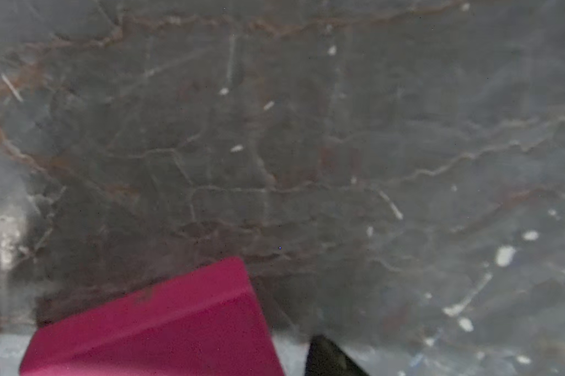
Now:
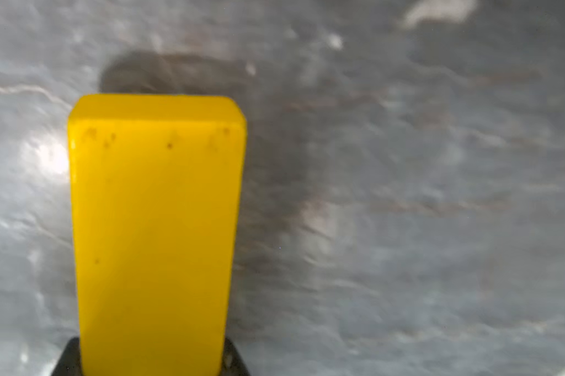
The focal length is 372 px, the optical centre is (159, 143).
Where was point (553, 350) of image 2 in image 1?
out of view
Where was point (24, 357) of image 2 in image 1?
out of view
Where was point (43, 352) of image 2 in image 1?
out of view
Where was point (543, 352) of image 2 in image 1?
out of view
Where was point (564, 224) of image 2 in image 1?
out of view
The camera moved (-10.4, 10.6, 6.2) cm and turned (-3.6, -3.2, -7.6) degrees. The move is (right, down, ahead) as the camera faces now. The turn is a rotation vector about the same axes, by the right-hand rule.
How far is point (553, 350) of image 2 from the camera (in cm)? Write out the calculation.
Match in image 1: out of view, so can't triangulate
Estimated depth ≈ 8.4 cm
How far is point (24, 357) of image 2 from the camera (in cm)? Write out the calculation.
Match in image 1: out of view, so can't triangulate
Estimated depth ≈ 10.4 cm
